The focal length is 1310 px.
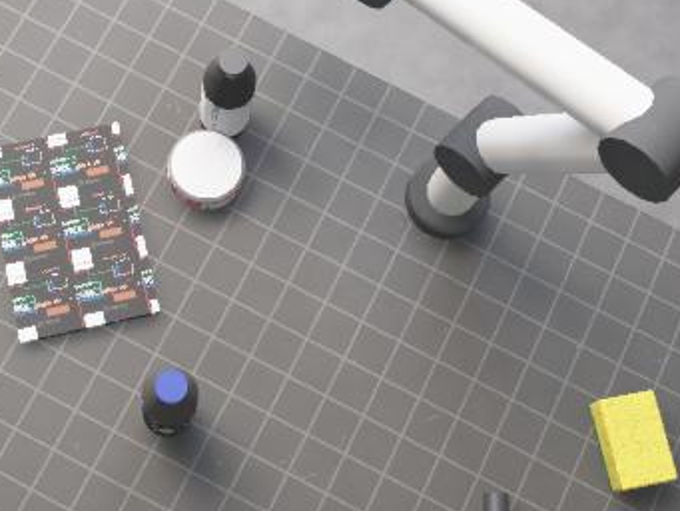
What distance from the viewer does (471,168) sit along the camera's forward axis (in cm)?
127.8

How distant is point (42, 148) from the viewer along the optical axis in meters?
1.435

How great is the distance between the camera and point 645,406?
4.694ft

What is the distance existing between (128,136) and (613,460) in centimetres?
63.1

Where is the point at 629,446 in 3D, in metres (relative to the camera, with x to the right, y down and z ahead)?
(0.303, 0.199, 1.418)

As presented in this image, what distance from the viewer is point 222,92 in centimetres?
135.4

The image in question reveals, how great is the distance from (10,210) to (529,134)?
0.575m

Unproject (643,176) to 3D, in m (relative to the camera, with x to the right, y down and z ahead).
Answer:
(0.239, -0.063, 1.050)

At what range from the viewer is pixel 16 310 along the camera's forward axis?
1.388 m

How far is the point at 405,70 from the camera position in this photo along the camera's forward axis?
2342mm

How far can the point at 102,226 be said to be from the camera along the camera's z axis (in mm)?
1423

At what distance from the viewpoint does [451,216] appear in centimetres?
145.8

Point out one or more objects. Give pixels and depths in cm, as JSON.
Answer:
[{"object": "book", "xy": [70, 232], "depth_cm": 141.7}, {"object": "sponge", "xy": [633, 442], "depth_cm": 141.9}, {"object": "bottle", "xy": [170, 400], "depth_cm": 123.0}]
